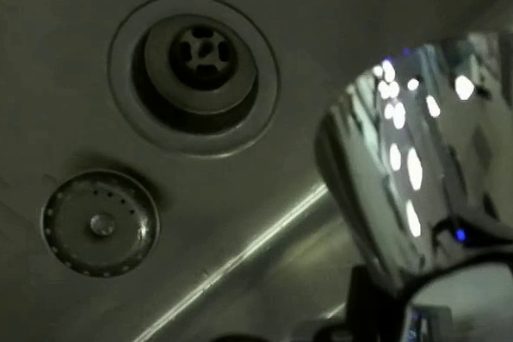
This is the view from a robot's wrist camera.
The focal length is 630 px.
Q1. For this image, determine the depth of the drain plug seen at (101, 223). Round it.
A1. 18in, roughly.

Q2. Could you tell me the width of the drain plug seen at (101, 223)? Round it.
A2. About 3in across.

